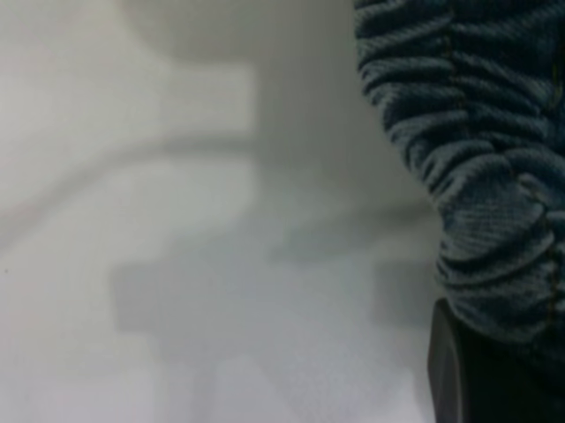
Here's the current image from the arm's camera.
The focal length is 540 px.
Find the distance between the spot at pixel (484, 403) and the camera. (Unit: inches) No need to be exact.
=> approx. 3in
